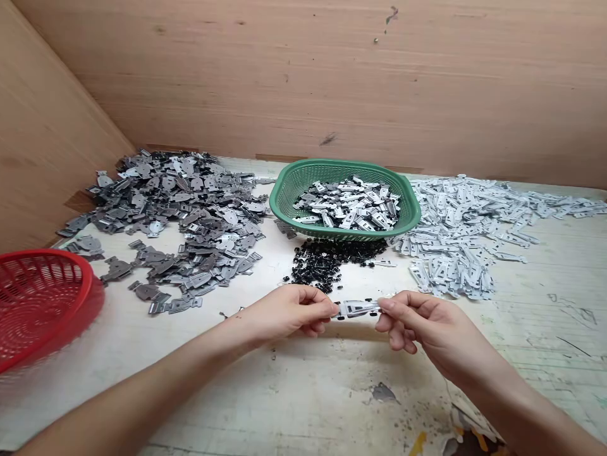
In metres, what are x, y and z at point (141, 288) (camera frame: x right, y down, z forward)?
(-0.249, 0.124, 0.314)

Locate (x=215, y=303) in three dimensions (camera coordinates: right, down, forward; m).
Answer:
(-0.131, 0.150, 0.303)

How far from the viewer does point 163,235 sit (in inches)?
15.33

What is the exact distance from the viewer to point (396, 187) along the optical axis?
16.89 inches

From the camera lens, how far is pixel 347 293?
1.055 feet

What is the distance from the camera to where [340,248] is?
0.366 m

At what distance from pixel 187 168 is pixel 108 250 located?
0.252 metres

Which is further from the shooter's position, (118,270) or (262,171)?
(262,171)

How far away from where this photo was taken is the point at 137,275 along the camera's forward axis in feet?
1.082

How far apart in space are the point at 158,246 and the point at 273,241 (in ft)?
0.686

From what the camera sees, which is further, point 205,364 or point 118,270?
point 118,270

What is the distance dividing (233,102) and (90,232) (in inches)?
16.36

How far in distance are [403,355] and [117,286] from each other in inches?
17.30

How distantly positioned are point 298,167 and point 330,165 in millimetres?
84

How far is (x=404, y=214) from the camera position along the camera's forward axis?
14.81 inches

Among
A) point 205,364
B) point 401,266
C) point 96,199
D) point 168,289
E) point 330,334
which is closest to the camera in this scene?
point 205,364

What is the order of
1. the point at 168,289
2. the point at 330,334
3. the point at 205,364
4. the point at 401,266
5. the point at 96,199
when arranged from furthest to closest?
1. the point at 96,199
2. the point at 401,266
3. the point at 168,289
4. the point at 330,334
5. the point at 205,364

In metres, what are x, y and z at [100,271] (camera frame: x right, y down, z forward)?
(-0.334, 0.094, 0.335)

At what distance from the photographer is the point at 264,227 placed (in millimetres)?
407

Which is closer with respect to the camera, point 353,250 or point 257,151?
point 353,250

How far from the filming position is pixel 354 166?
465 mm

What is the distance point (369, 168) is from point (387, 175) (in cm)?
4.5

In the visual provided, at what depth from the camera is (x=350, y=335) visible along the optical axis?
279 mm
